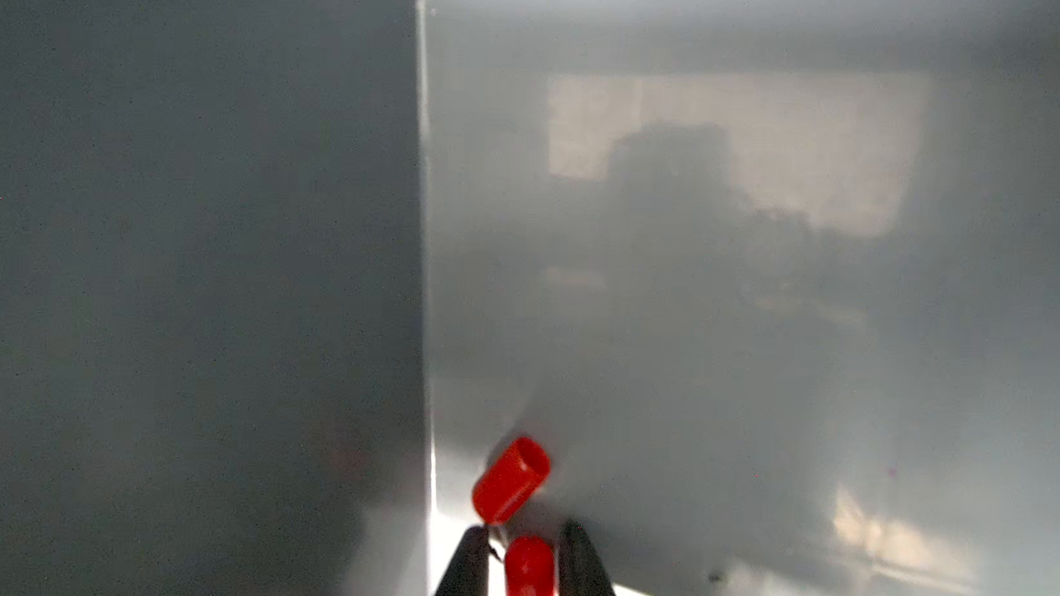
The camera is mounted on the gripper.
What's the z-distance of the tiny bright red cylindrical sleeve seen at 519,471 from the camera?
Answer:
9.1 centimeters
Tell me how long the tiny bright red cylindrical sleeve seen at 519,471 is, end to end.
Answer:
2.0 centimeters
